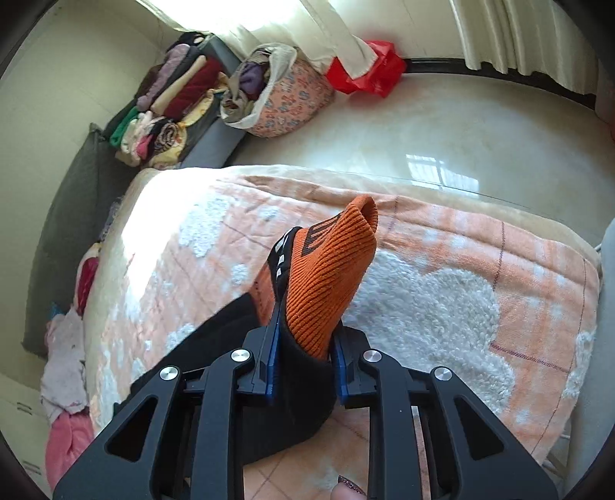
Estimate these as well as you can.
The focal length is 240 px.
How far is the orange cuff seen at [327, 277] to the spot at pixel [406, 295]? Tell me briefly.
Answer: Around 64 mm, point to point.
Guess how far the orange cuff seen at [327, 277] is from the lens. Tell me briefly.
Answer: Looks like 83 mm.
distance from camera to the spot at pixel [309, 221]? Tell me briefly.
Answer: Looks like 183 mm.
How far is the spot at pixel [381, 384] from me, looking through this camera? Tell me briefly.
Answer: Maybe 61 mm.
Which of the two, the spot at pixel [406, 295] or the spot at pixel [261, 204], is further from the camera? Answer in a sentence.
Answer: The spot at pixel [261, 204] is the more distant one.
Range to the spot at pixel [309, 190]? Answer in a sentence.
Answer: That's 195 mm.
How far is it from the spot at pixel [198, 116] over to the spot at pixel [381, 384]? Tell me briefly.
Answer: Estimated: 1582 mm.
